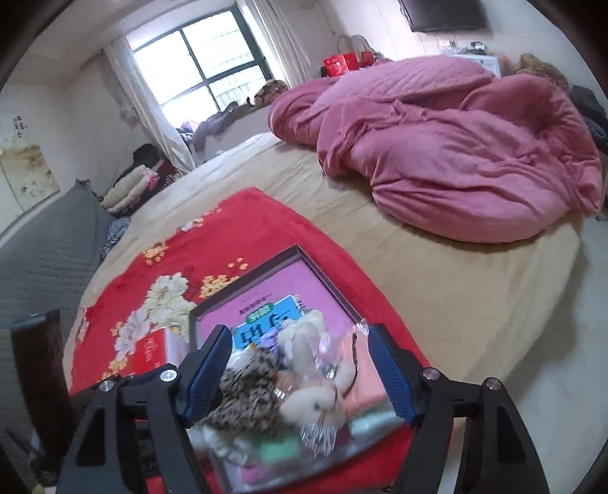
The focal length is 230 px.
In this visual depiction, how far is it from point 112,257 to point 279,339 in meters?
1.255

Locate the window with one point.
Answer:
(205, 65)

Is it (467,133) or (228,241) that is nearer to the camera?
(467,133)

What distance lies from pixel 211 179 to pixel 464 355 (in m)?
1.274

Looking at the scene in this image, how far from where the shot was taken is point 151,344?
264 mm

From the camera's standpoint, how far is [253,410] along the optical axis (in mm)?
167

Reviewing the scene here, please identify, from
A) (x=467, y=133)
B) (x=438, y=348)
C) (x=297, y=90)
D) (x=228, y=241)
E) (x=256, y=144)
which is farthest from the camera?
(x=256, y=144)

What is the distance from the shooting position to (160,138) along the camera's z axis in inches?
74.83

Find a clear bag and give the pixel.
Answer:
(361, 376)

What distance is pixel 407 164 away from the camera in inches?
12.60

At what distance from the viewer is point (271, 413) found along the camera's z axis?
16.4 centimetres

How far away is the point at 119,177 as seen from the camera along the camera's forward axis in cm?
183.6

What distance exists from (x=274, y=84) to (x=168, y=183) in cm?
187.9

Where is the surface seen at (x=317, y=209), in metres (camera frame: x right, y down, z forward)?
(0.035, -0.126, 0.514)

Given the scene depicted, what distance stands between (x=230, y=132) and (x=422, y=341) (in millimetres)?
3000

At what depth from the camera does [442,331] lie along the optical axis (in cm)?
23.2

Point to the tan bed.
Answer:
(437, 274)

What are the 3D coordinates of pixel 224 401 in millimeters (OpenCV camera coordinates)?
(-73, 128, 184)

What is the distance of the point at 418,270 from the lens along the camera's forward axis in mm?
301

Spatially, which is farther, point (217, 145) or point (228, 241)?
point (217, 145)
